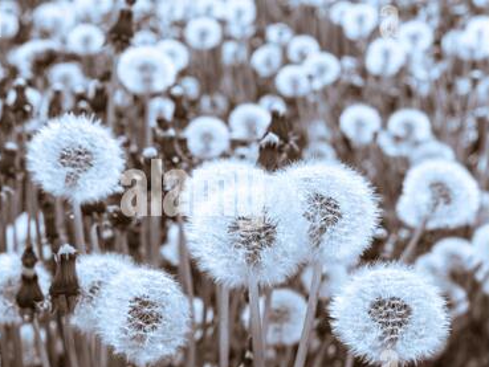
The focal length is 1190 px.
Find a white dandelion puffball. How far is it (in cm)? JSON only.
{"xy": [247, 235], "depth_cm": 45.1}
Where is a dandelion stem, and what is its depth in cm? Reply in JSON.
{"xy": [306, 331], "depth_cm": 46.0}
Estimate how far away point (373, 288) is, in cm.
46.3
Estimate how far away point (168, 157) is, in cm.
58.6
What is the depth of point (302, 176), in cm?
46.3
